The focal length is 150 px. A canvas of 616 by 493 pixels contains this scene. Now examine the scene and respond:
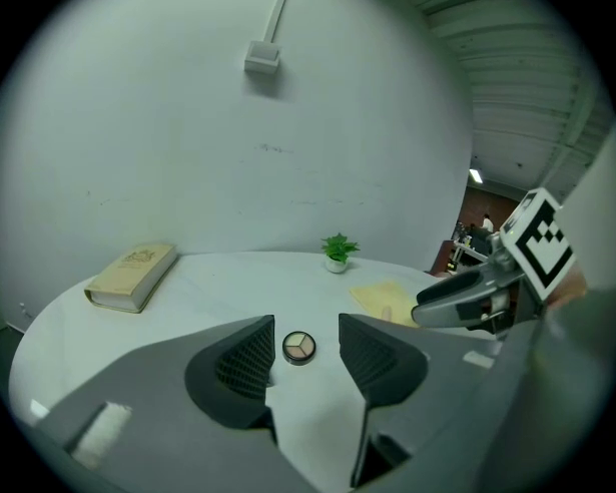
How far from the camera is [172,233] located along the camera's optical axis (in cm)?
35.0

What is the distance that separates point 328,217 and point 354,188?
153 mm

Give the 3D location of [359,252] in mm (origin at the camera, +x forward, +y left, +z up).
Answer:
(687, -239, -26)

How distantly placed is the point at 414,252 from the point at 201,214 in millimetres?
1213

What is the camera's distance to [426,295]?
189 mm

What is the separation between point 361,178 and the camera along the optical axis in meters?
0.53

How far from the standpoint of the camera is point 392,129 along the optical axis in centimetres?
48.9

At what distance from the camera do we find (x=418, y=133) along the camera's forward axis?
21.74 inches

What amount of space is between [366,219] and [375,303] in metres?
0.41

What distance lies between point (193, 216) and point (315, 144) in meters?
0.42

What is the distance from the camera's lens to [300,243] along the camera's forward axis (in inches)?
21.25

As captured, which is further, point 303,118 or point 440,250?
point 440,250

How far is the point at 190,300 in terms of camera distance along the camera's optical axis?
252 millimetres

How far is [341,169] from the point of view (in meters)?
0.48

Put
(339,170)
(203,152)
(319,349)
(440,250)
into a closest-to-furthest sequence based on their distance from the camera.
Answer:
(319,349) → (203,152) → (339,170) → (440,250)

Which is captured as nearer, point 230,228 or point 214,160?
point 214,160

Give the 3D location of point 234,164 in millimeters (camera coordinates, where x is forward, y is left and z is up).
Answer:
(354, 197, 220)

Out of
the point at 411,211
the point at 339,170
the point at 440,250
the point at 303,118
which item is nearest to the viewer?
the point at 303,118

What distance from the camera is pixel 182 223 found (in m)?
0.35

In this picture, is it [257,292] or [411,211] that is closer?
[257,292]

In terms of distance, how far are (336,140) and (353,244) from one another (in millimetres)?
346

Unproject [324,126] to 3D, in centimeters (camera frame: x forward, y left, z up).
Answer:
(39.7, -5.0, 37.5)

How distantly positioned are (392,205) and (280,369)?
0.75m
